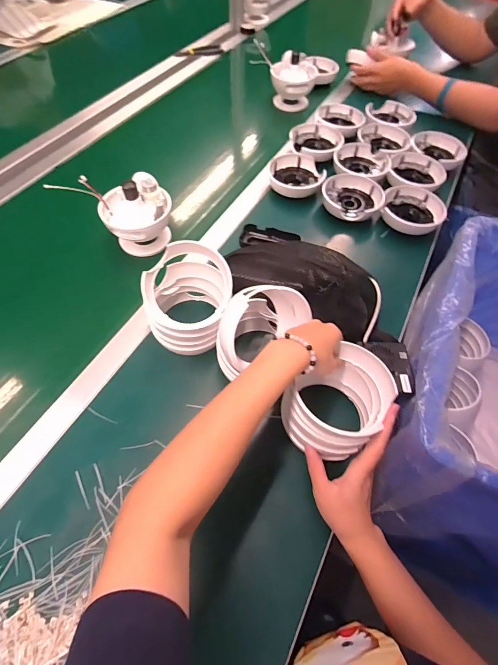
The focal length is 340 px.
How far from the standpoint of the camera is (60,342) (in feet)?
3.272

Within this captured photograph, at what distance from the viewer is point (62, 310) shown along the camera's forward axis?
3.234 feet

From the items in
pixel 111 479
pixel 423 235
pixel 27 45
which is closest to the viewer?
pixel 111 479

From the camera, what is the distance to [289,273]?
0.541 m

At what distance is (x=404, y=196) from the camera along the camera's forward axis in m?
0.704

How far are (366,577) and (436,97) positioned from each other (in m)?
1.072

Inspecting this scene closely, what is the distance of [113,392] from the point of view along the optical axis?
18.79 inches

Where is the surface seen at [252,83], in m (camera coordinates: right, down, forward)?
(0.014, -1.023, 1.417)

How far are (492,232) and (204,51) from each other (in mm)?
1106

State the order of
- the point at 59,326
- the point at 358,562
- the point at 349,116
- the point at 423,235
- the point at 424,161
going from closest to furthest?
the point at 358,562 < the point at 423,235 < the point at 424,161 < the point at 349,116 < the point at 59,326

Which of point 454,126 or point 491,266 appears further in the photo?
point 454,126

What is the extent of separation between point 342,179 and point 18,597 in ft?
2.611

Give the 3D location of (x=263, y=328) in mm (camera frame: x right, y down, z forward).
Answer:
(22, -6, 529)

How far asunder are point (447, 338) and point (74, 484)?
47.5cm

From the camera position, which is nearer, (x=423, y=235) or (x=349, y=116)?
(x=423, y=235)

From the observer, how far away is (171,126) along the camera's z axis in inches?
51.96

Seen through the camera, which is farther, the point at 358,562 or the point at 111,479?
the point at 111,479

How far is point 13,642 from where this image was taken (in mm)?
334

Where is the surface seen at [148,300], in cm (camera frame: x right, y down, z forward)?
(-13.5, -4.2, 46.0)

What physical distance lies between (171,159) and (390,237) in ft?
3.536

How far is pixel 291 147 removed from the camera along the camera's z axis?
796mm

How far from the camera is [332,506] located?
1.208 feet

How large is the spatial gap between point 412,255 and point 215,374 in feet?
1.426
